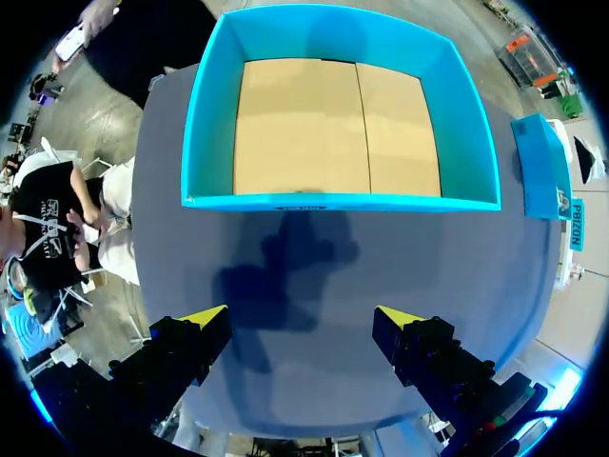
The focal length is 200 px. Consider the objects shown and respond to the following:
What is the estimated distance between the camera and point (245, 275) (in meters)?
0.307

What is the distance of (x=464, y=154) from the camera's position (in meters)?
0.218

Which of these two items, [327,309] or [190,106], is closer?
[190,106]

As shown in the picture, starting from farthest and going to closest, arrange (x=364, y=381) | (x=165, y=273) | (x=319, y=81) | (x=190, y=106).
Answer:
(x=364, y=381)
(x=165, y=273)
(x=319, y=81)
(x=190, y=106)

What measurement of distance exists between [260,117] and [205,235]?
21.1cm

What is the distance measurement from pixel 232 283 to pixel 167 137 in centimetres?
29.6

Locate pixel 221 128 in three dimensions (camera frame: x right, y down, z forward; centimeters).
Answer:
(-10.8, -13.9, 22.4)

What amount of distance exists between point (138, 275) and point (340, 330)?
412mm

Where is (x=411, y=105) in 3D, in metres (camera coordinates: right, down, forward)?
(0.206, -0.242, 0.282)

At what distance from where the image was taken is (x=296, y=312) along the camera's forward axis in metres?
0.314

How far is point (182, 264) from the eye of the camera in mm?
304

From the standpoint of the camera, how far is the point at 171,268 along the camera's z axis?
0.999 ft

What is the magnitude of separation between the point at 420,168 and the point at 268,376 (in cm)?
48.7

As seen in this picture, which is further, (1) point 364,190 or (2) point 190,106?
(1) point 364,190

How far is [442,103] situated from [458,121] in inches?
2.25

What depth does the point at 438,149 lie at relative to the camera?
0.942 feet

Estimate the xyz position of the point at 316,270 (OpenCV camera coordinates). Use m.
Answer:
(0.021, 0.058, 0.308)

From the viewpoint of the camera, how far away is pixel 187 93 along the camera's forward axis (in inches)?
10.84

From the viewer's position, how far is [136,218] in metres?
0.295

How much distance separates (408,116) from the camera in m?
0.285

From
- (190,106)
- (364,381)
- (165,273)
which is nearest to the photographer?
(190,106)

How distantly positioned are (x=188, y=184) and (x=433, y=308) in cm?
44.4

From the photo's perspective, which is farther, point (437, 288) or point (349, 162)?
point (437, 288)
